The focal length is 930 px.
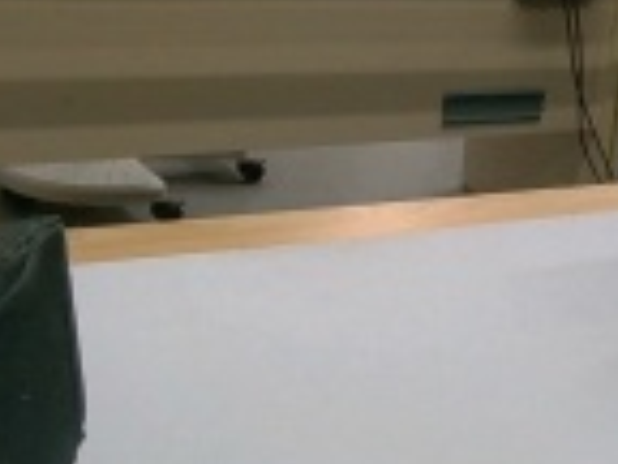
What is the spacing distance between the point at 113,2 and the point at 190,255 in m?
1.045

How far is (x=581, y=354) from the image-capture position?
397mm

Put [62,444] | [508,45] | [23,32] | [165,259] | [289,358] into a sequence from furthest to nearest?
1. [508,45]
2. [23,32]
3. [165,259]
4. [289,358]
5. [62,444]

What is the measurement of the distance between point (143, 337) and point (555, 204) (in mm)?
325

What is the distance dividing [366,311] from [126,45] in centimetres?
113.1

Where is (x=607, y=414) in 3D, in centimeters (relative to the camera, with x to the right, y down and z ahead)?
(11.7, 7.1, 35.5)

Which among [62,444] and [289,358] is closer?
[62,444]

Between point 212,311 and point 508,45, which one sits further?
point 508,45

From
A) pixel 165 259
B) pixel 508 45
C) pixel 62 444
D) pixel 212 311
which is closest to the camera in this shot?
pixel 62 444

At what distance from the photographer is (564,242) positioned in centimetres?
51.0

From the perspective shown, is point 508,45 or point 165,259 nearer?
point 165,259

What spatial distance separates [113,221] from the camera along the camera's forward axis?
2.094 meters

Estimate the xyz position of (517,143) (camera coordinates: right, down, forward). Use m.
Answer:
(0.460, -0.194, 2.008)

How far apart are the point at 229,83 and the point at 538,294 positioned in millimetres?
1153

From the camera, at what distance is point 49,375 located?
0.298 feet

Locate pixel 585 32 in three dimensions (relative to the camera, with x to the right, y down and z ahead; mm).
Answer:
(517, -372, 1677)

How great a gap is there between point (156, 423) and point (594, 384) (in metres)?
0.174

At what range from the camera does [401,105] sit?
1651 millimetres

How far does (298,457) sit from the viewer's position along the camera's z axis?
33.0 cm

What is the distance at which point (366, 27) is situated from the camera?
157.0 centimetres

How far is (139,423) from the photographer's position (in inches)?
13.69

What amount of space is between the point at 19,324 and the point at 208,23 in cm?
145.2

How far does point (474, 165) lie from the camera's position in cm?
225.8
